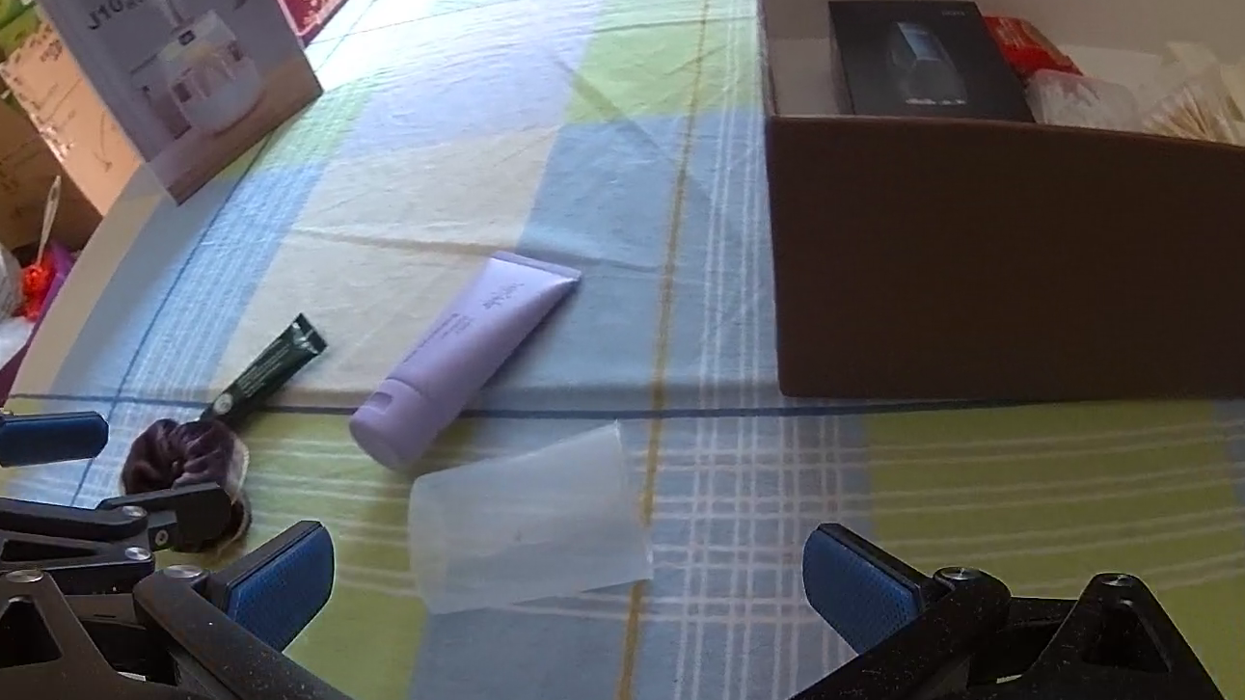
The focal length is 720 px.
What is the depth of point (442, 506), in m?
0.257
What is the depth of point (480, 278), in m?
0.307
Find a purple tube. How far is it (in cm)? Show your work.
Location: (514, 291)
Endpoints: (432, 325), (489, 377)
Span in pixels = √((489 - 432)² + (377 - 325)²) = 77 px
Real span ≈ 3.0 cm
Distance = focal length · real span / span in pixels = 720 · 3.0 / 77 = 28.1 cm
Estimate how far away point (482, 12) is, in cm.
48.8
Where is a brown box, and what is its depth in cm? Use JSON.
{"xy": [943, 256], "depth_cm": 17.4}
